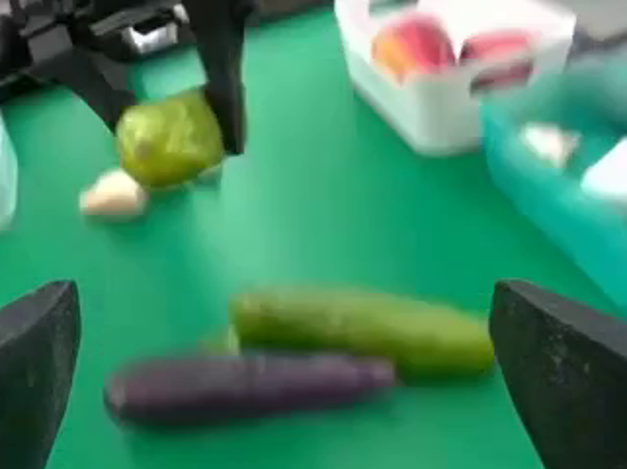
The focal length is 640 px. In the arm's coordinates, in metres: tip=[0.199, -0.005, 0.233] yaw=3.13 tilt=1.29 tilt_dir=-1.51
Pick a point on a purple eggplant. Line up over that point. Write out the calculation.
Purple eggplant: at (249, 383)
Where the gripper would land: below the image
Error right in the image ≈ -0.054 m
Error up in the image ≈ 0.156 m
Image right, in the arm's axes = (cos(yaw), sin(yaw)) = (cos(3.13), sin(3.13)) = (-1.000, 0.012)
Image up, in the arm's axes = (-sin(yaw), cos(yaw)) = (-0.012, -1.000)
Move = error right × image right + error up × image up = -0.054 × (-1.000, 0.012) + 0.156 × (-0.012, -1.000) = (0.052, -0.157) m
Goal = tip + move = (0.199, -0.005) + (0.052, -0.157) = (0.251, -0.162) m
Length of the move = √(0.052² + (-0.157)²) = 0.165 m
Lined up to begin with (within 0.02 m)? 0.165 ≥ 0.02, so no
